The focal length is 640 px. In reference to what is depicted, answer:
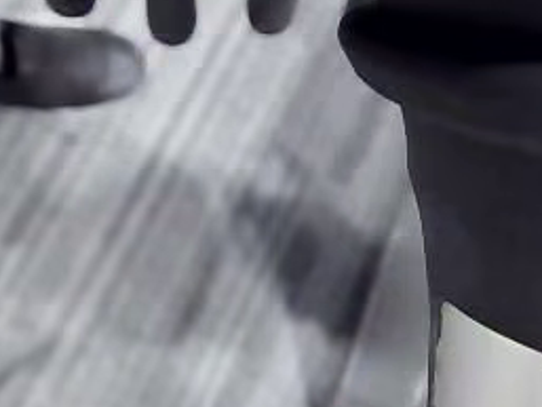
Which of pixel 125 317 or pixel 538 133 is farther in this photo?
pixel 125 317

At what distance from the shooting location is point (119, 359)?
528 mm

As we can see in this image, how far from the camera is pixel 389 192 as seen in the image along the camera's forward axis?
634mm

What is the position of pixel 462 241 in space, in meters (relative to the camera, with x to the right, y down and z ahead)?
(0.021, 0.004, 0.073)

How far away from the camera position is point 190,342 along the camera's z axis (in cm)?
55.1

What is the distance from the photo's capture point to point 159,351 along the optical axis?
0.541 m

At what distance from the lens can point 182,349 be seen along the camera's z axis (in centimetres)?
54.8

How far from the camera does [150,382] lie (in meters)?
0.536

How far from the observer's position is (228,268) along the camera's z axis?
0.568m

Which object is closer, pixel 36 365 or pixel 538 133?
pixel 538 133

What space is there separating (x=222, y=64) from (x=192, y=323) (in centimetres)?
23.5

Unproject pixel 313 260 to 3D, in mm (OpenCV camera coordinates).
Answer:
(38, 51, 598)

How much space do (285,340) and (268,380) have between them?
3.7 cm

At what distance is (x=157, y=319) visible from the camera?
542 millimetres

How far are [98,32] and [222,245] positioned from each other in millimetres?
216

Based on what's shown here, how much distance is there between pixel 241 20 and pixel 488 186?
0.557 metres

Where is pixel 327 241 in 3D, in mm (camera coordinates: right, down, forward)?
(52, 34, 605)

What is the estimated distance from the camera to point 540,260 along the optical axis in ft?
0.221

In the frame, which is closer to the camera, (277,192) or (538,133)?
(538,133)

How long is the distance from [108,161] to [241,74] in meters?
0.149

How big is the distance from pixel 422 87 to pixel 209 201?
20.06 inches
